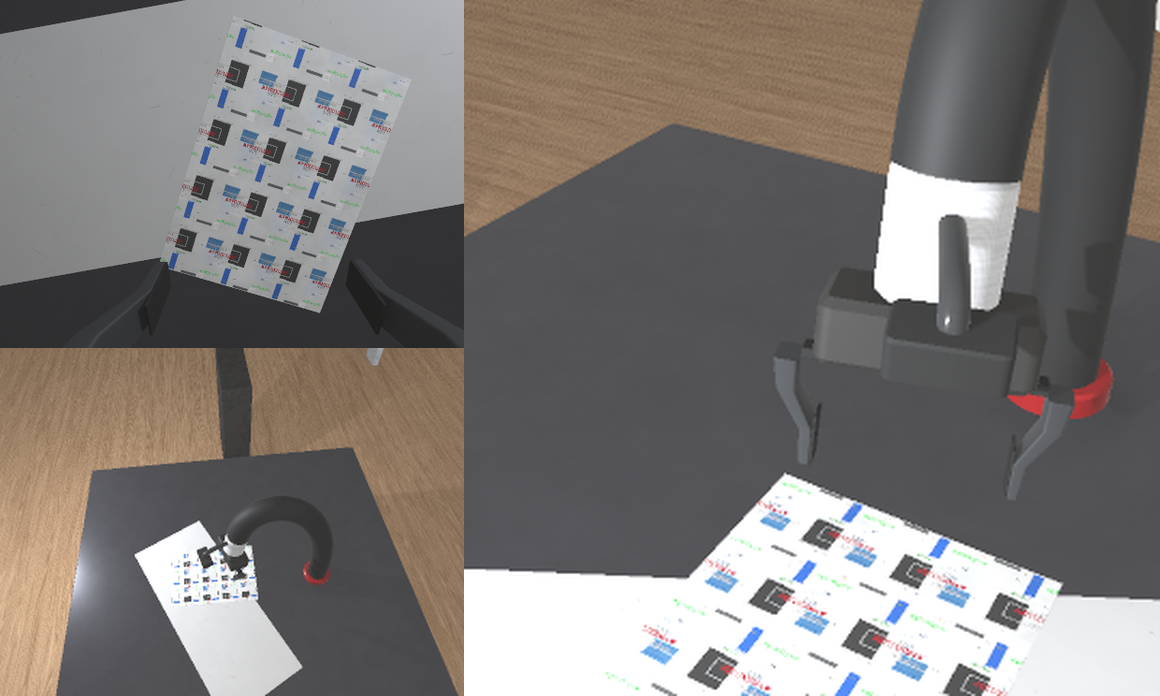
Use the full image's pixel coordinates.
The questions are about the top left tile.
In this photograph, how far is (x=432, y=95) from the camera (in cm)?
23.6

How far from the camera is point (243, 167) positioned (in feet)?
0.798

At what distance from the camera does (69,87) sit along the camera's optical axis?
23.4cm

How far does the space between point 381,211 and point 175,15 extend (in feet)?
1.056

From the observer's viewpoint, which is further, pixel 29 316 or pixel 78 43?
pixel 29 316

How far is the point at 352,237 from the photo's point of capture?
0.253 m

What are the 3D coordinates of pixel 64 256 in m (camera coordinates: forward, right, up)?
(0.254, -0.201, -0.099)

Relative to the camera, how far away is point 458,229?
0.827 ft

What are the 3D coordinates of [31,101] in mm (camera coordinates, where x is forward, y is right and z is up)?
(236, -221, 80)

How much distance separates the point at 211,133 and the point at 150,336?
10.38 inches

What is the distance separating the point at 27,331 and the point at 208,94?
36.8 cm

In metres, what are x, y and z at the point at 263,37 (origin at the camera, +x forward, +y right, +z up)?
(0.229, 0.034, 0.149)

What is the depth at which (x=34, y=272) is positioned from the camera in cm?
25.6

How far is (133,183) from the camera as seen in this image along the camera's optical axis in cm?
24.5

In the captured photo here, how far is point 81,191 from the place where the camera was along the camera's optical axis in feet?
0.807

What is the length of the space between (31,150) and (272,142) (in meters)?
0.274

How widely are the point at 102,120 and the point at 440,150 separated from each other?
15.37 inches

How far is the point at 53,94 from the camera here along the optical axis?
0.235 m

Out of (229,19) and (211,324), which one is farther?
(211,324)

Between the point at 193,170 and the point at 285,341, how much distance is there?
24.7 centimetres
